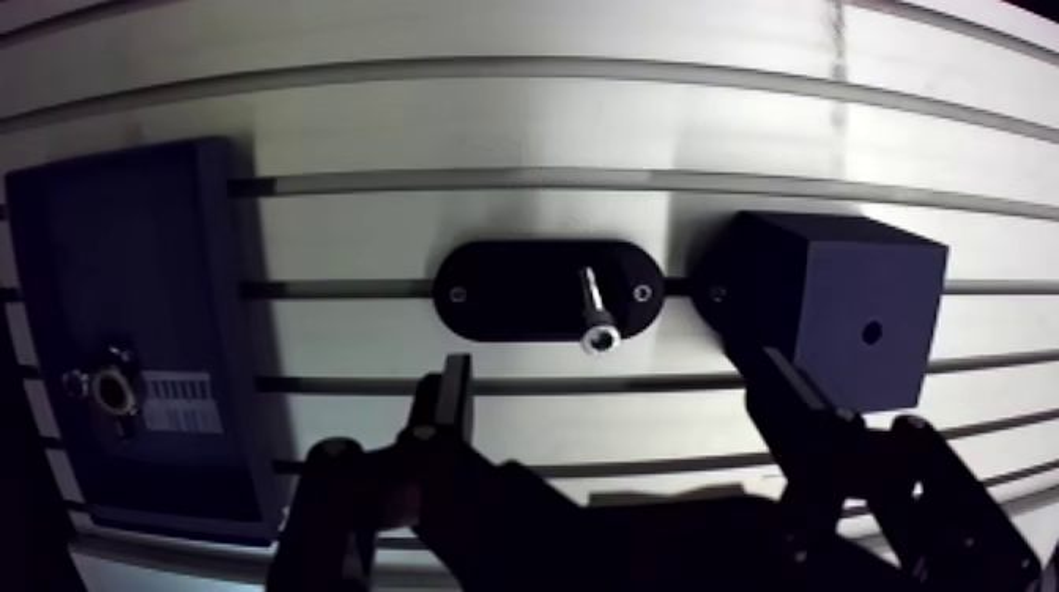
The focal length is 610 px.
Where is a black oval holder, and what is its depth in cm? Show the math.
Position in the image: (546, 292)
Opposite edges: (431, 296), (664, 296)
Size in pixels = 664 - 431 = 233 px
Actual size ≈ 10.5 cm
Distance = focal length * actual size / size in pixels = 610 * 10.5 / 233 = 27.5 cm
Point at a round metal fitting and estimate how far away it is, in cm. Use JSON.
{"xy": [109, 389], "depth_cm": 27.5}
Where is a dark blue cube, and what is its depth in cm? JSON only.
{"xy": [851, 307], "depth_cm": 20.8}
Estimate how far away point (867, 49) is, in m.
0.24
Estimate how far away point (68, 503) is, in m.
0.32
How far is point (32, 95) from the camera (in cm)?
23.9
